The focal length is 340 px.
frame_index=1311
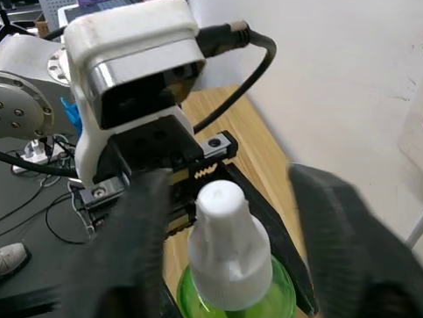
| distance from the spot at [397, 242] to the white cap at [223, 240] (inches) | 2.2 |
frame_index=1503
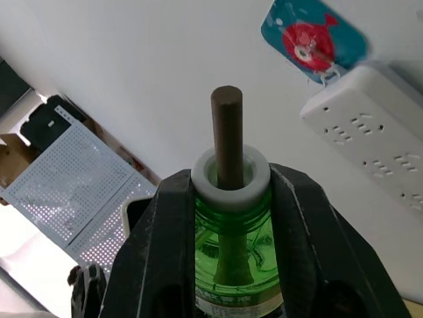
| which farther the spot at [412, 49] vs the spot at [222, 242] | spot at [412, 49] |
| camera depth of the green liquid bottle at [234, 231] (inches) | 3.6 |
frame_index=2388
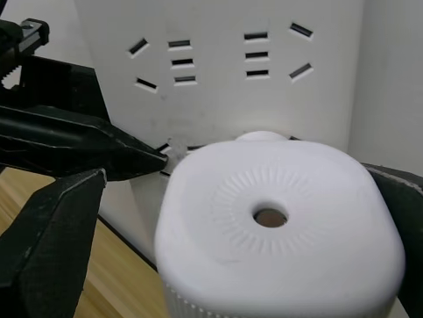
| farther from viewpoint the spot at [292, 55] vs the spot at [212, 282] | spot at [292, 55] |
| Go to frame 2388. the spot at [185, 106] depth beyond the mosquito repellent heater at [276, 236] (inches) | 1.7 |
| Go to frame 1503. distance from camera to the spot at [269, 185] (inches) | 3.6 |
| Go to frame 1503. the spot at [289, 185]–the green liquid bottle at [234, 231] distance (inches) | 0.8 |
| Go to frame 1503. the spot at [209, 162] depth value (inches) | 3.7 |
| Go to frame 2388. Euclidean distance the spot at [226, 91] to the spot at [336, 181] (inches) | 1.9 |
